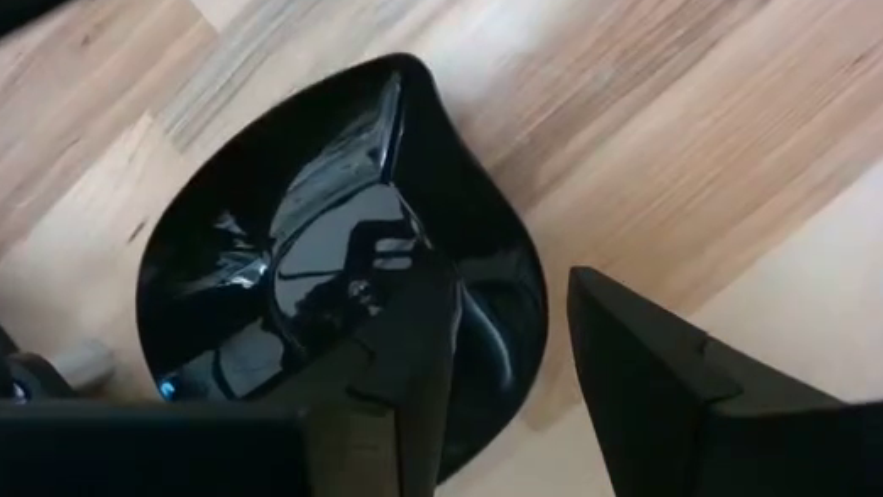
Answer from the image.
- Which direction and how far sideways to align the fingertips with the leaf-shaped dish @ (327, 271)? Reply in plain English.
- It comes to 0.038 m left.
- From where this photo was taken, how far away is the leaf-shaped dish @ (327, 271)? Reply in plain English.
- Around 0.110 m.
